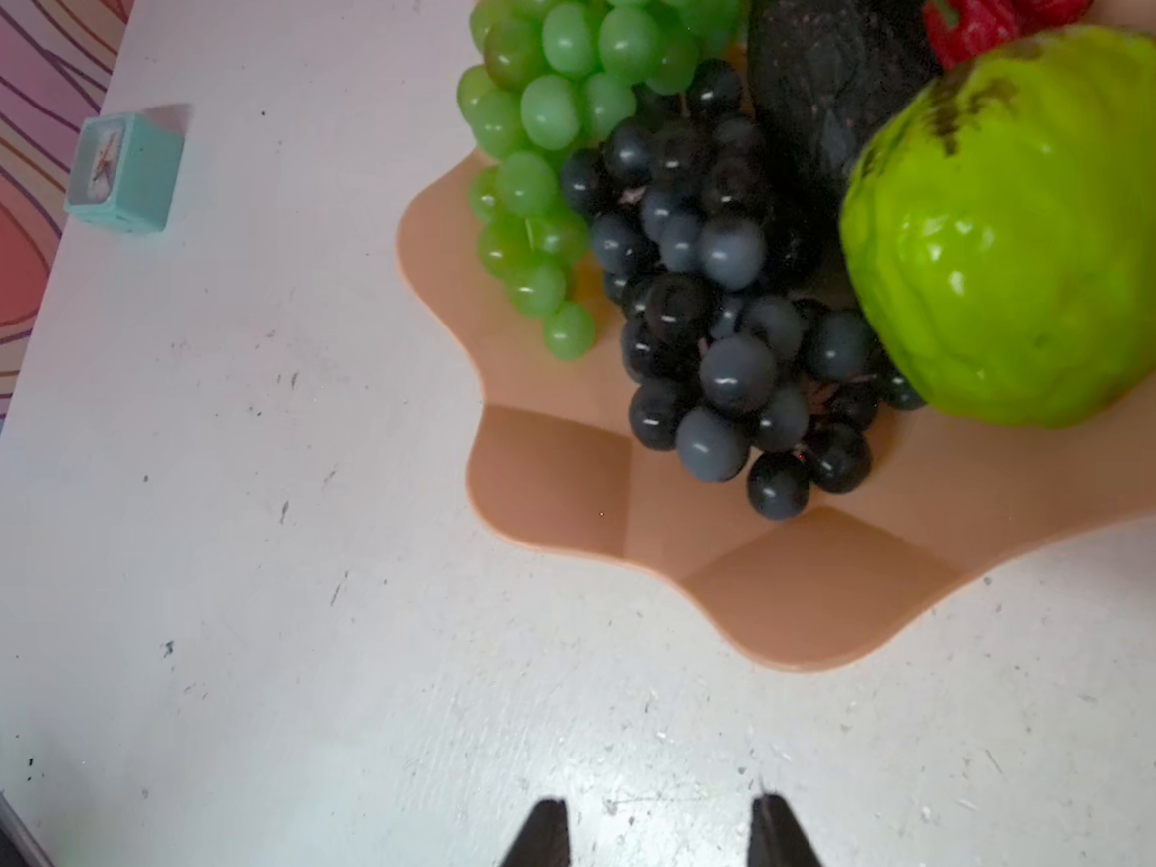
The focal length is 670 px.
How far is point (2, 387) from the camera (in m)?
0.54
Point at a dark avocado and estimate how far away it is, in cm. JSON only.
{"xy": [825, 64], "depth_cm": 17.7}
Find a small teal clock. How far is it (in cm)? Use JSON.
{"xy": [123, 166], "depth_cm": 40.3}
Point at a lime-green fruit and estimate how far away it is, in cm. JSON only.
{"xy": [1041, 238], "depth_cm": 11.6}
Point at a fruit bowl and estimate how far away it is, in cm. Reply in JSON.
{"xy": [773, 601], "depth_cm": 16.5}
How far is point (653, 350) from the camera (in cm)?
18.5
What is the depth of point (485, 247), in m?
0.22
